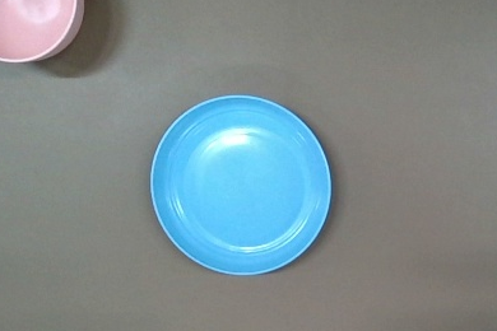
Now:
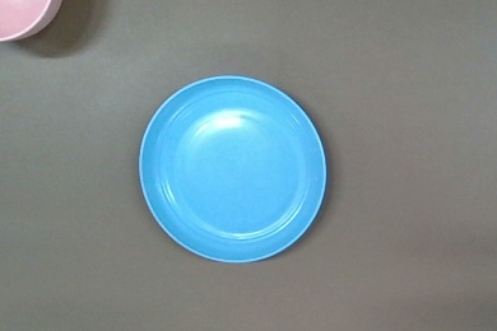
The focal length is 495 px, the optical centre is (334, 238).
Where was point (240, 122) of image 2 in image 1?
[248, 140]
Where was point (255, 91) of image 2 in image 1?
[263, 109]
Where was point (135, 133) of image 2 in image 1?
[147, 149]
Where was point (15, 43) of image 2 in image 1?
[36, 64]
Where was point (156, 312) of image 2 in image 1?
[163, 323]
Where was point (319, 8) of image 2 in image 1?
[325, 31]
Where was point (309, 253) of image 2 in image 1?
[313, 267]
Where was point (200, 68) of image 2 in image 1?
[211, 87]
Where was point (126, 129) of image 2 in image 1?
[139, 145]
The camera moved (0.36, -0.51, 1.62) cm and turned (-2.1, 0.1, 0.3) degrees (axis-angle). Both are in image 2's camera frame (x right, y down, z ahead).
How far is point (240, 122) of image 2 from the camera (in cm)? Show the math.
In image 1: (248, 140)
Lens distortion: small
With the camera's turn undone = (248, 140) rotated by (2.1, -0.1, -0.3) degrees = (246, 121)
Parallax in x = 246 - 240 = 6 px, too small to triangulate
Depth: about 53.1 cm
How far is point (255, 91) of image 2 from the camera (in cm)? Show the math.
In image 1: (263, 109)
Lens distortion: small
With the camera's turn undone = (263, 109) rotated by (2.1, -0.1, -0.3) degrees = (261, 90)
Parallax in x = 261 - 255 = 6 px, too small to triangulate
Depth: about 51.9 cm
